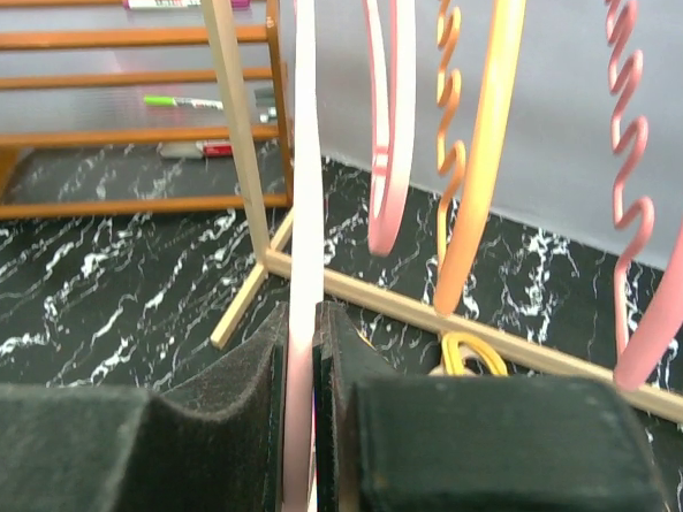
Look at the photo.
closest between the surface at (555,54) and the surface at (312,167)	The surface at (312,167)
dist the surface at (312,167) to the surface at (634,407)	11.1 cm
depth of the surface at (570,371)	54.6 cm
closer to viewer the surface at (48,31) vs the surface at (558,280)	The surface at (48,31)
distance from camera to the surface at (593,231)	68.2 cm
